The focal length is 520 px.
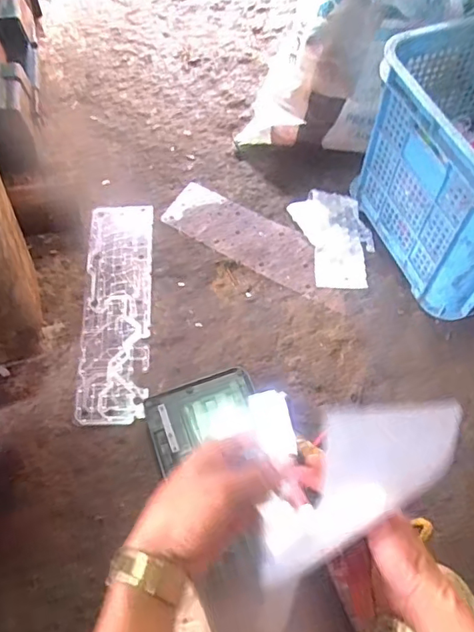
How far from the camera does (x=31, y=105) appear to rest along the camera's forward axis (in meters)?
0.950

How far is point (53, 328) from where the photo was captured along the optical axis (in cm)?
86.0

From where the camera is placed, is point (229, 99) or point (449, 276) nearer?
point (449, 276)

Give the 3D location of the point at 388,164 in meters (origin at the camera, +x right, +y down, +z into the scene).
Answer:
(0.250, -0.251, 0.866)

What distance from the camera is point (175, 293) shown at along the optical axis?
0.911 metres

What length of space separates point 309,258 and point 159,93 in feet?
1.653

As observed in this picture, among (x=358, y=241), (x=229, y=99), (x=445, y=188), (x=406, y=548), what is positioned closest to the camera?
(x=406, y=548)

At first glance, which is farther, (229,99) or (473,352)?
(229,99)

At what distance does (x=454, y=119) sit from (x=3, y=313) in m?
0.812

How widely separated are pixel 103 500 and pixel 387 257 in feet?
2.059

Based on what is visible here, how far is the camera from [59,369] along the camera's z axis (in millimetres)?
834

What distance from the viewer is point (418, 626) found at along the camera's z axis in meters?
0.428

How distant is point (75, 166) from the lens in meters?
1.002

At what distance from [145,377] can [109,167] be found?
0.438 m

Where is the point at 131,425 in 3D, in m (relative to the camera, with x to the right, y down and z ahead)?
(-0.160, 0.167, 0.797)

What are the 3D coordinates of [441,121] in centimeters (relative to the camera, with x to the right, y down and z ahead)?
(27.1, -25.9, 69.5)

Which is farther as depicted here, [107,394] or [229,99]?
[229,99]

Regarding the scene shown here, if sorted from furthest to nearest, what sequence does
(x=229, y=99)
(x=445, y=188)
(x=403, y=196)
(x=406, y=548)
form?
(x=229, y=99) → (x=403, y=196) → (x=445, y=188) → (x=406, y=548)

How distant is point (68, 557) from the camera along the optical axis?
2.152 ft

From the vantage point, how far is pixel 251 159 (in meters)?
1.087

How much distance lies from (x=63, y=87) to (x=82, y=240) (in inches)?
15.29

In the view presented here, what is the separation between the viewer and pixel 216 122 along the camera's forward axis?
3.603ft

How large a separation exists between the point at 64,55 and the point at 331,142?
62.4 cm
